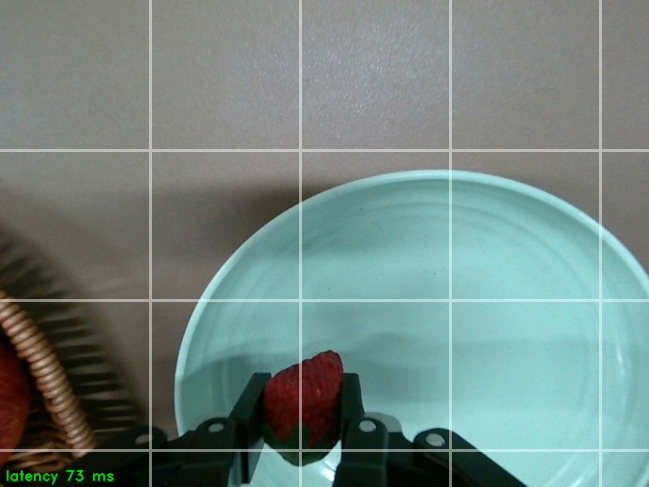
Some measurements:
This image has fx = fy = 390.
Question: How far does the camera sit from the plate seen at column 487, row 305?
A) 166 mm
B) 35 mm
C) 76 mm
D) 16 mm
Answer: A

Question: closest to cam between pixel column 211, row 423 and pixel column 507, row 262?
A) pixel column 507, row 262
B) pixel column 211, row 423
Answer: B

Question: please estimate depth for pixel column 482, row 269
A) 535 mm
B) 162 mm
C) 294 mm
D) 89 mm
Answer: B

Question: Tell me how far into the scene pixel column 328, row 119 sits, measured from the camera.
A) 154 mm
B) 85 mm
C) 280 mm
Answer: A

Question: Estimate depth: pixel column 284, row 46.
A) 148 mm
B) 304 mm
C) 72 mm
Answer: A

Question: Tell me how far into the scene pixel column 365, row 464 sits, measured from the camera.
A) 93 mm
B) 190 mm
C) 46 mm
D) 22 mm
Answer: A

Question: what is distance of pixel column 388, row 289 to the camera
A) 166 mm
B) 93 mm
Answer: A

